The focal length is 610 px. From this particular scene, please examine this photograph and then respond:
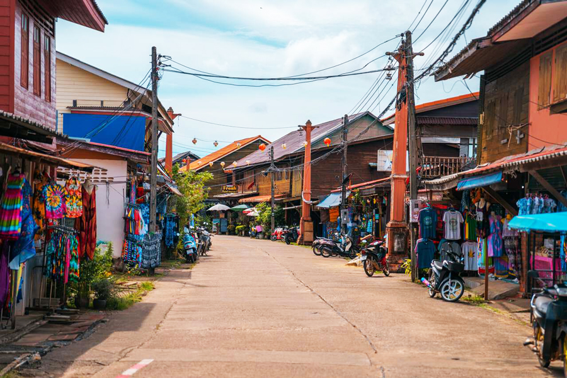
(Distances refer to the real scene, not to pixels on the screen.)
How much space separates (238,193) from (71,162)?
5547cm

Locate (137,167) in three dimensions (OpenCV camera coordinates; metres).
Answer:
(-5.35, -0.80, 22.25)

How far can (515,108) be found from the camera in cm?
1633

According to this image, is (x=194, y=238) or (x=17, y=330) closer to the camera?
(x=17, y=330)

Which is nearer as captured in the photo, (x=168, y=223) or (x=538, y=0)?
(x=538, y=0)

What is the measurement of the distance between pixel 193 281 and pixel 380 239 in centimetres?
1307

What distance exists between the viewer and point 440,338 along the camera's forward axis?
9742mm

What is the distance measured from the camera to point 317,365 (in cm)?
766

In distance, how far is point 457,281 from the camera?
48.4 ft

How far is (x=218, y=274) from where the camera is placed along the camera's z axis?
2033cm

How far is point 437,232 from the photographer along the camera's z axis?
18953mm

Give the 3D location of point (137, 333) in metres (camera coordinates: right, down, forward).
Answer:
(-2.41, 2.37, 9.96)

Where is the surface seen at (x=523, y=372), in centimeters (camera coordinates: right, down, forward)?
(303, 232, 765)

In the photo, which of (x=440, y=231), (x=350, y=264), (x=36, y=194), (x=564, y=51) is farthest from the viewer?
(x=350, y=264)

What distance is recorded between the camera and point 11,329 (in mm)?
9633

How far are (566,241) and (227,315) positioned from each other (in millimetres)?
7000

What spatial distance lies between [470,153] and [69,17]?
18820 millimetres

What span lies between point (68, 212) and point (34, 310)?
199 centimetres

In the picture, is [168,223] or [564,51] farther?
[168,223]

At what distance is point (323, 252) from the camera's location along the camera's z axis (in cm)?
3092

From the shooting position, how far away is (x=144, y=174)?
73.8 feet

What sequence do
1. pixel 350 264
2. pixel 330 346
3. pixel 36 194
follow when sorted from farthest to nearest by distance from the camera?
pixel 350 264 → pixel 36 194 → pixel 330 346

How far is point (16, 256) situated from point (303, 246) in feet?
104
